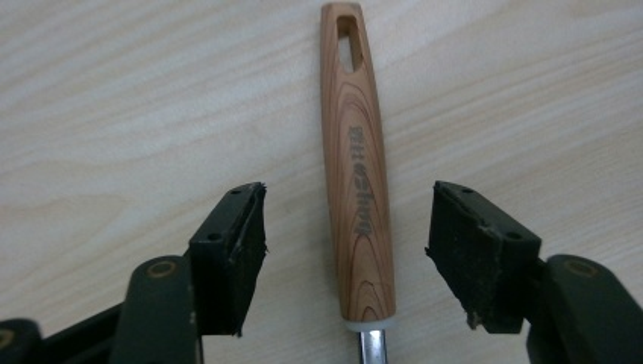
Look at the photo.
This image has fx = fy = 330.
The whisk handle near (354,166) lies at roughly 13.9 cm from the camera.
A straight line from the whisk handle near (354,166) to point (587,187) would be 11.0 cm long.
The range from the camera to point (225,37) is 14.8 cm.
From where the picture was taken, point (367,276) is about 13.8 cm away.
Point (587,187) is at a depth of 15.0 cm.
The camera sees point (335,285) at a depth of 15.4 cm.
